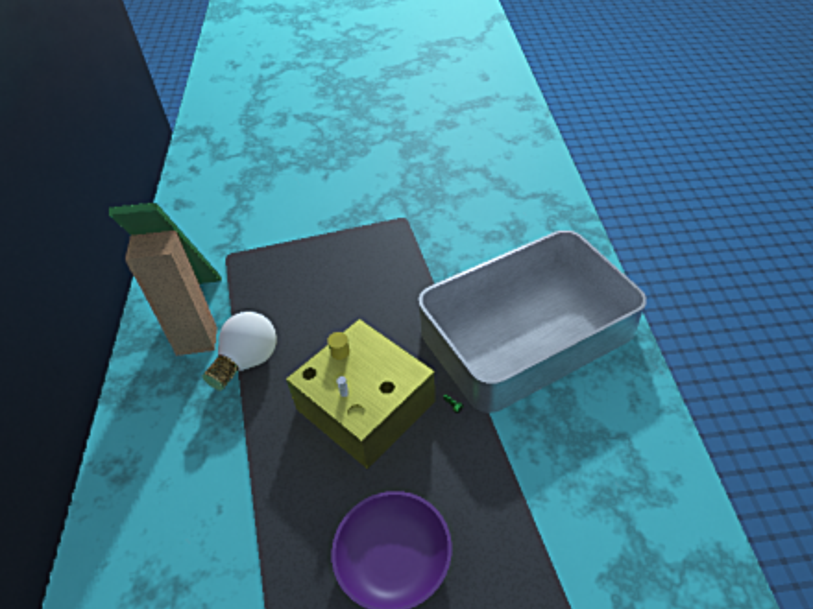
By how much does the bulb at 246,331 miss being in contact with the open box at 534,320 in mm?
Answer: 154 mm.
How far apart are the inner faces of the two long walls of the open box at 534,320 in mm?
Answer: 136 mm.
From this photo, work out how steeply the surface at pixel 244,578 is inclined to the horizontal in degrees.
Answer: 0 deg.
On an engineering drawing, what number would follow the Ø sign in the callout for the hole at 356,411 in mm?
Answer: 16 mm.
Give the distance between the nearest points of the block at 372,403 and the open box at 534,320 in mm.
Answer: 30 mm.
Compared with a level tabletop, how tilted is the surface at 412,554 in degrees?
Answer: 0 deg.
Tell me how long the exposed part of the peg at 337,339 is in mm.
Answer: 19 mm.
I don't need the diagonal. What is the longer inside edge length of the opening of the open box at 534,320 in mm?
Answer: 207 mm.
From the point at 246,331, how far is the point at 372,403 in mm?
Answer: 158 mm.
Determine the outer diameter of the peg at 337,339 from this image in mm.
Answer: 19 mm.
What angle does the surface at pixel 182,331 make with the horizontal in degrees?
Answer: 90 deg.
